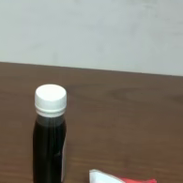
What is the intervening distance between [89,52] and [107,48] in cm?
3.5

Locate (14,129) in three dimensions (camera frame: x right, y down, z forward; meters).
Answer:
(-0.106, 0.052, 0.414)

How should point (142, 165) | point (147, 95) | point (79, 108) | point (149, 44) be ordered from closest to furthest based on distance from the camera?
point (142, 165)
point (79, 108)
point (147, 95)
point (149, 44)

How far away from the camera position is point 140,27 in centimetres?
56.7

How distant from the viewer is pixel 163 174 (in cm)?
36.1

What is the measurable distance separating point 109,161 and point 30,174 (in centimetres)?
9.7

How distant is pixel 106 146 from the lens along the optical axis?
398 mm

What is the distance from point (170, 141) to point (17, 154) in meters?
0.207

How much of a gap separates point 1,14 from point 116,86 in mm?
246

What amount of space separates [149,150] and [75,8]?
11.44 inches

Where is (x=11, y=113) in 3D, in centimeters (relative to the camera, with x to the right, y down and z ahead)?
(-11.9, 3.2, 45.0)

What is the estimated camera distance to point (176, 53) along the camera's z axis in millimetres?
591

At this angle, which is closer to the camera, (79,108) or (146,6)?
(79,108)

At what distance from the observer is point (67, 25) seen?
566mm

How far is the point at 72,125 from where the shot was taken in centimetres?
43.6

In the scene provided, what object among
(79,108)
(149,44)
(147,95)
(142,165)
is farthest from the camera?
(149,44)

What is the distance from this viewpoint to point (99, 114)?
46.9 centimetres

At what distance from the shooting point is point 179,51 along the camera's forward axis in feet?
1.931

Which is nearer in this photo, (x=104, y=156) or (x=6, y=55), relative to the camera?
(x=104, y=156)

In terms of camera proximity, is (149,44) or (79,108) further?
(149,44)

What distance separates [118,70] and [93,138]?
0.228 meters

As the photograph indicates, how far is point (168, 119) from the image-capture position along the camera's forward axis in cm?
47.1

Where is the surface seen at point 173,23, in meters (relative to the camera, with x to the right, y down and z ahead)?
(0.147, -0.122, 0.564)
